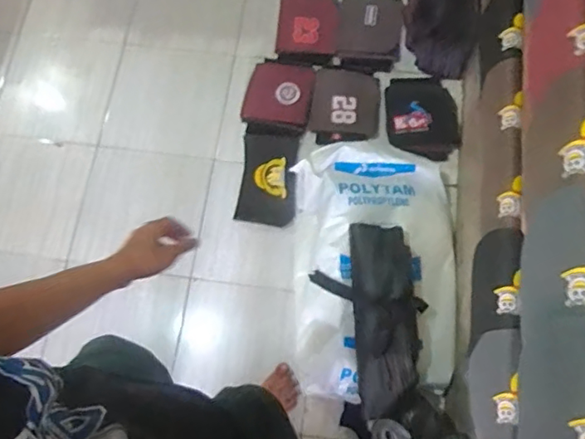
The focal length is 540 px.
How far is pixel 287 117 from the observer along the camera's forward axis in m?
1.789

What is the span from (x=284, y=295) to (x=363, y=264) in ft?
0.993

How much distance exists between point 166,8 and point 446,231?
1.327 m

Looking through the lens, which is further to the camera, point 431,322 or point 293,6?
point 293,6

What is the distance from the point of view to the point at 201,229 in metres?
1.742

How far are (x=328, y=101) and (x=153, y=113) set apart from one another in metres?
0.655

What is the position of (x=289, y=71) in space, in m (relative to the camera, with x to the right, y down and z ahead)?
(-0.011, -0.506, 1.845)

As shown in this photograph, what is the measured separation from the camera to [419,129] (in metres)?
1.753

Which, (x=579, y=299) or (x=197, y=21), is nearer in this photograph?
(x=579, y=299)

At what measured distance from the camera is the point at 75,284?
649mm

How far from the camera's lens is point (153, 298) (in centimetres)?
166.5

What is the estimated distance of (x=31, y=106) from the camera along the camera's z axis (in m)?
2.120

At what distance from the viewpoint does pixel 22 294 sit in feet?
1.974

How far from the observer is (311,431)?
154.3 cm

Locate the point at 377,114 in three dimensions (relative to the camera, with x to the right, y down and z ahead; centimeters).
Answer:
(27.8, -34.3, 176.6)

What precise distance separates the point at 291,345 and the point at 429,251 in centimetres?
48.9

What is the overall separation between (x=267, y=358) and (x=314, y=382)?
17.0 cm

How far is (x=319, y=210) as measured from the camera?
1.686 meters

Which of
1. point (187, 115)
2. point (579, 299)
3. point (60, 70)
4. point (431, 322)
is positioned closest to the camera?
point (579, 299)

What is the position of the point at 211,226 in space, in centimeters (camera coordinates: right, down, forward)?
(-26.5, 2.5, 174.5)

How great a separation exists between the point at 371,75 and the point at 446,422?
3.685 feet

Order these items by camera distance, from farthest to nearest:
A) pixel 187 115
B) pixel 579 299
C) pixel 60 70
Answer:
pixel 60 70 > pixel 187 115 > pixel 579 299

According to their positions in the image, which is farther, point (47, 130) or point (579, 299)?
point (47, 130)
